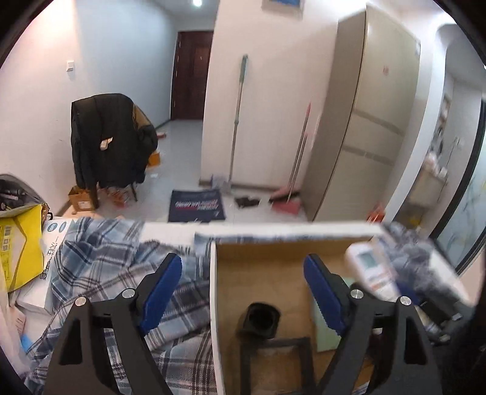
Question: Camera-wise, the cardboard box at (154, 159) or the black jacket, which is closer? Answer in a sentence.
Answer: The black jacket is closer to the camera.

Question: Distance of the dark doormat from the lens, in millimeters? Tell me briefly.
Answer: Roughly 1466 millimeters from the viewpoint.

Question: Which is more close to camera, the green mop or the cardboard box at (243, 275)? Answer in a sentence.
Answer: The cardboard box is in front.

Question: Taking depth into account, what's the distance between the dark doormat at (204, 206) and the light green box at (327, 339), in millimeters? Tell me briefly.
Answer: 1382 millimeters or so.

